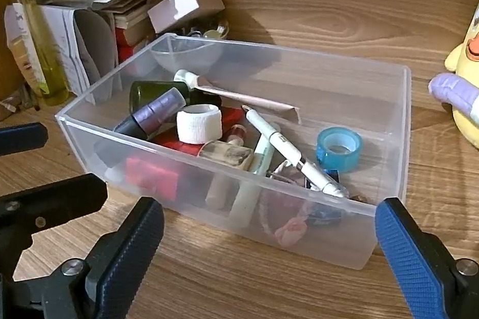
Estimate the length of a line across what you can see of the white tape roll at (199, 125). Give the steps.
Real size ≈ 3.9 cm
Edges: (176, 124), (222, 124)
Size in pixels = 222 − 176 = 46 px
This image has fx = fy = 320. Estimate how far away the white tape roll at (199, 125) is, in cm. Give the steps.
Depth = focal length × real size ÷ size in pixels = 320 × 3.9 ÷ 46 = 27.1 cm
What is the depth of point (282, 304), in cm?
17.5
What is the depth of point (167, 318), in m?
0.167
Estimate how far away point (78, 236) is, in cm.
21.6
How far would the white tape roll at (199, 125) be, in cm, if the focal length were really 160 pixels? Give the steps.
Depth = focal length × real size ÷ size in pixels = 160 × 3.9 ÷ 46 = 13.6 cm
